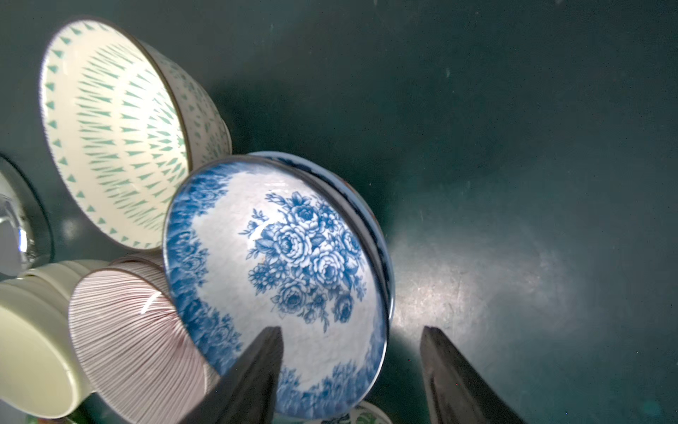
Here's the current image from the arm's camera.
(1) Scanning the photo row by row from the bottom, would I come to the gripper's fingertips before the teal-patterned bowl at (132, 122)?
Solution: Yes.
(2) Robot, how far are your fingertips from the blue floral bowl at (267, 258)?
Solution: Looks like 3.1 in.
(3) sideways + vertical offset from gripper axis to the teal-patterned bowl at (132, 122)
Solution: About 6.0 in to the left and 2.5 in up.
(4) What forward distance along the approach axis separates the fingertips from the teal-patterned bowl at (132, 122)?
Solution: Close to 4.4 in.
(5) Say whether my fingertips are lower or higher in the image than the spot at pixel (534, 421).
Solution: In the image, the fingertips appear higher than the spot at pixel (534, 421).
